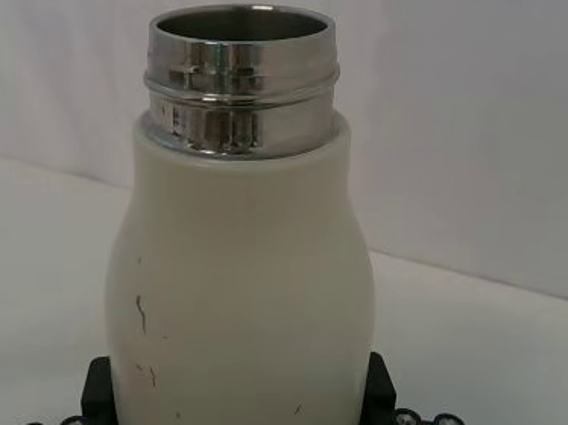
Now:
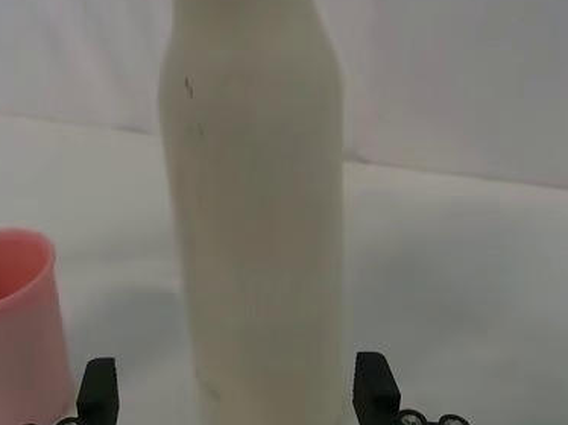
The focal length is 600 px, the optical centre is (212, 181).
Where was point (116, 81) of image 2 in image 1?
[66, 121]
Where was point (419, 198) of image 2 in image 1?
[410, 303]
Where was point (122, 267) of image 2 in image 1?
[55, 387]
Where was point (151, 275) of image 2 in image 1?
hidden
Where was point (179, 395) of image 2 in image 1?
out of view
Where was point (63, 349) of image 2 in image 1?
out of view
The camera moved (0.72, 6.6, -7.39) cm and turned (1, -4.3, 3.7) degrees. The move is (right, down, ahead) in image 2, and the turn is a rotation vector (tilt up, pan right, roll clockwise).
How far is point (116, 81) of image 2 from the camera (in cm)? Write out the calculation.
Same point in image 1: (66, 121)
Lens distortion: small
Corrected for the turn = (66, 121) rotated by (-1, 4.3, -3.7) degrees = (110, 140)
Shift in y = 140 - 81 = 59 px
Pixels from centre = 140 - 181 = -41 px
Depth = (focal length · move down - pixels from centre · move ahead) / shift = (600 · 6.6 - (-41) · (-7.39)) / 59 = (3960 - 302.99) / 59 = 3657.01 / 59 = 62.0 cm
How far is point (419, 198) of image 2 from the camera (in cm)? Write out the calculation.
Same point in image 1: (410, 303)
Lens distortion: small
Corrected for the turn = (410, 303) rotated by (-1, 4.3, -3.7) degrees = (470, 303)
Shift in y = 303 - 198 = 105 px
Pixels from centre = 303 - 181 = 122 px
Depth = (focal length · move down - pixels from centre · move ahead) / shift = (600 · 6.6 - 122 · (-7.39)) / 105 = (3960 - (-901.58)) / 105 = 4861.58 / 105 = 46.3 cm
